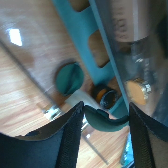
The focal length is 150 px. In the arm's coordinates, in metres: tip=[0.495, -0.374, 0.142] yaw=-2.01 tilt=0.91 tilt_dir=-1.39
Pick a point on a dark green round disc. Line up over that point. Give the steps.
Dark green round disc: at (106, 122)
Going straight down, the gripper lands at: (47, 75)
Gap right in the picture: about -0.011 m (as if seen from straight overhead; perspective puts the point's pixel right of the landing spot)
Gap up in the picture: about -0.010 m
Picture right, in the arm's axes = (cos(yaw), sin(yaw)) = (cos(-2.01), sin(-2.01)) = (-0.425, -0.905)
Picture up, in the arm's axes = (-sin(yaw), cos(yaw)) = (0.905, -0.425)
Move = gap right * picture right + gap up * picture up = -0.011 * (-0.425, -0.905) + (-0.010) * (0.905, -0.425) = (-0.004, 0.014) m
Goal = tip + move = (0.495, -0.374) + (-0.004, 0.014) = (0.491, -0.360) m
Distance to move = sqrt((-0.004)^2 + 0.014^2) = 0.015 m
Already lined up (within 0.02 m)? 0.015 < 0.02, so yes
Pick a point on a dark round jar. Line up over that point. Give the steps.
Dark round jar: at (106, 98)
Going straight down, the gripper lands at: (47, 75)
Gap right in the picture: about 0.095 m
Gap up in the picture: about -0.061 m
Picture right, in the arm's axes = (cos(yaw), sin(yaw)) = (cos(-2.01), sin(-2.01)) = (-0.425, -0.905)
Picture up, in the arm's axes = (-sin(yaw), cos(yaw)) = (0.905, -0.425)
Move = gap right * picture right + gap up * picture up = 0.095 * (-0.425, -0.905) + (-0.061) * (0.905, -0.425) = (-0.096, -0.060) m
Goal = tip + move = (0.495, -0.374) + (-0.096, -0.060) = (0.399, -0.434) m
Distance to move = sqrt((-0.096)^2 + (-0.060)^2) = 0.113 m
Already lined up (within 0.02 m)? 0.113 >= 0.02, so no
